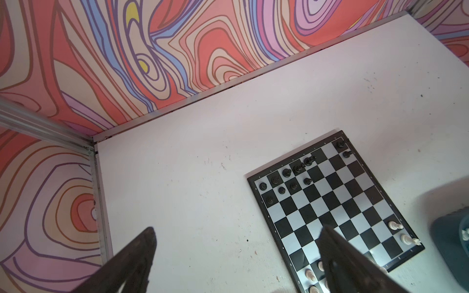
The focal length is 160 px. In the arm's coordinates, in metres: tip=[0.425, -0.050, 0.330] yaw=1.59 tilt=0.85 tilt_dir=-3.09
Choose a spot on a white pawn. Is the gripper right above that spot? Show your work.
White pawn: at (310, 275)
Where the gripper would land: (239, 220)
Error right in the picture ≈ 0.140 m
Error up in the picture ≈ -0.095 m
Picture right, in the arm's axes = (cos(yaw), sin(yaw)) = (cos(1.59), sin(1.59)) = (-0.019, 1.000)
Picture up, in the arm's axes = (-sin(yaw), cos(yaw)) = (-1.000, -0.019)
Move = error right · picture right + error up · picture up = 0.140 · (-0.019, 1.000) + (-0.095) · (-1.000, -0.019) = (0.092, 0.142) m
New position = tip + move = (0.425, -0.050) + (0.092, 0.142) = (0.517, 0.092) m
Distance to move = √(0.092² + 0.142²) = 0.169 m
Lined up (within 0.02 m)? 0.169 ≥ 0.02, so no
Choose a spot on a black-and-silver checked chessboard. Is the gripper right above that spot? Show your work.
Black-and-silver checked chessboard: at (344, 200)
Where the gripper would land: (239, 220)
Error right in the picture ≈ 0.244 m
Error up in the picture ≈ 0.037 m
Picture right, in the arm's axes = (cos(yaw), sin(yaw)) = (cos(1.59), sin(1.59)) = (-0.019, 1.000)
Picture up, in the arm's axes = (-sin(yaw), cos(yaw)) = (-1.000, -0.019)
Move = error right · picture right + error up · picture up = 0.244 · (-0.019, 1.000) + 0.037 · (-1.000, -0.019) = (-0.042, 0.243) m
New position = tip + move = (0.425, -0.050) + (-0.042, 0.243) = (0.383, 0.193) m
Distance to move = √((-0.042)² + 0.243²) = 0.247 m
Lined up (within 0.02 m)? 0.247 ≥ 0.02, so no
